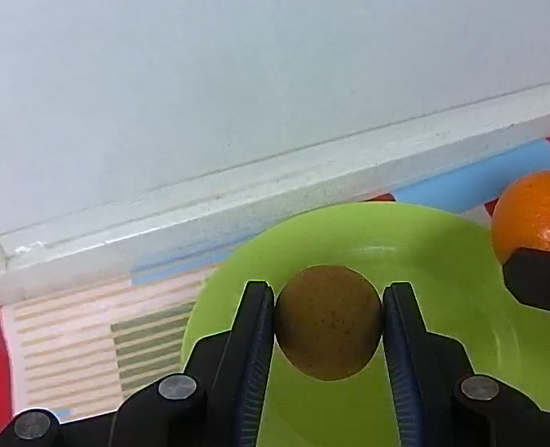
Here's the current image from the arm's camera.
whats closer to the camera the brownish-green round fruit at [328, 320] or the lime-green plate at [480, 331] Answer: The brownish-green round fruit
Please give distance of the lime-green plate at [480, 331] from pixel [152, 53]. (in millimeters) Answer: 244 millimeters
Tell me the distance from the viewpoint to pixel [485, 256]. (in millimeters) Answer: 290 millimeters
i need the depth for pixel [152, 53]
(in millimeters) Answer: 250 millimeters
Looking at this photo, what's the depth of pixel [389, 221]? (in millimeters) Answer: 322 millimeters
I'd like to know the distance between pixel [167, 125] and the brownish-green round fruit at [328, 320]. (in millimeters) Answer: 202 millimeters
